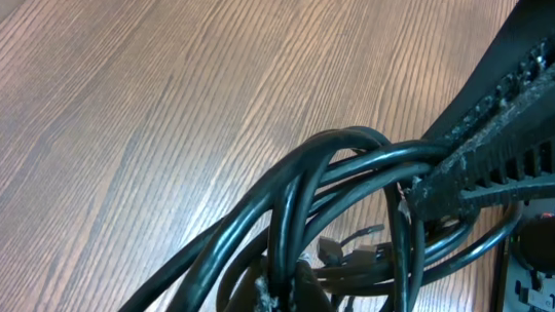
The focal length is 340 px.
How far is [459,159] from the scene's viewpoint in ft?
0.310

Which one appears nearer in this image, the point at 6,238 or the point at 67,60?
the point at 6,238

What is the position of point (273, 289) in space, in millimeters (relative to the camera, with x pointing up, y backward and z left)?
(-34, -83, 1)

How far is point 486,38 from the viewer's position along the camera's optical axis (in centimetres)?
54.0

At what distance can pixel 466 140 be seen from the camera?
3.97 inches

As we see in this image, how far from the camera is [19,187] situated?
0.401m

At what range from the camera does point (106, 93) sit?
454mm

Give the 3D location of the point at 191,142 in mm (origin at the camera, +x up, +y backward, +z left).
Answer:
(18, -437, 111)

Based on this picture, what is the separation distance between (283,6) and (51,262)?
1.536 feet

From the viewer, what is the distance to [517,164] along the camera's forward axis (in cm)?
9.6

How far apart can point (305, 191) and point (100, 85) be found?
1.494 ft

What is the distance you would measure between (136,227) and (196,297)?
0.353 meters

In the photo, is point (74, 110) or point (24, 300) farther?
point (74, 110)

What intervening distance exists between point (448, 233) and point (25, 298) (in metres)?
0.424

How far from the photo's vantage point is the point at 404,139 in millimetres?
460

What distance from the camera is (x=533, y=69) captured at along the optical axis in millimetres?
89

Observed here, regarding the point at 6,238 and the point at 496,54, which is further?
the point at 6,238
